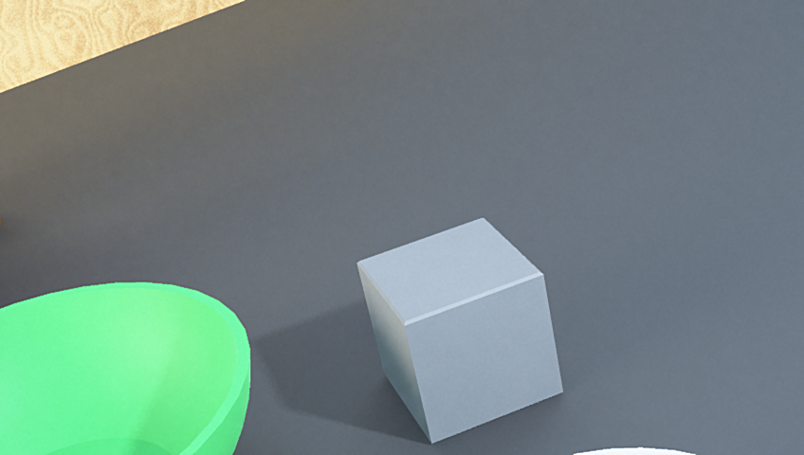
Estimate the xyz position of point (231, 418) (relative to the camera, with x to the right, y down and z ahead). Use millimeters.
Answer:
(-41, 45, 296)

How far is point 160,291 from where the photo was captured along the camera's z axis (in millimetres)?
353

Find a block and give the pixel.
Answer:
(462,328)

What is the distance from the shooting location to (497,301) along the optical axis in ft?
1.049

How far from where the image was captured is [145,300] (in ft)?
1.171

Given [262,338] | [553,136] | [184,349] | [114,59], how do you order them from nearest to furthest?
[184,349]
[262,338]
[553,136]
[114,59]

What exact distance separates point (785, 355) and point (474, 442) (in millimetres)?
87

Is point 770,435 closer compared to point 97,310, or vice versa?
point 770,435

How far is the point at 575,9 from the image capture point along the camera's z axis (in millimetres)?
612

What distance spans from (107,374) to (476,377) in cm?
11.2

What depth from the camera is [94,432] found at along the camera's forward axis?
1.172ft

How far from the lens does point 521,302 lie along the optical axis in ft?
1.058

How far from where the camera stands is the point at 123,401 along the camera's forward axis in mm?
359

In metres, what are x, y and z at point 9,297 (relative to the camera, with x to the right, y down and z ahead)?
(-0.144, 0.026, 0.457)

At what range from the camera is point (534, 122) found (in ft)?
1.646

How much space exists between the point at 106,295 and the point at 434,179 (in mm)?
154

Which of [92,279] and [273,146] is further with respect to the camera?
[273,146]

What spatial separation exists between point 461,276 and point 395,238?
112 mm
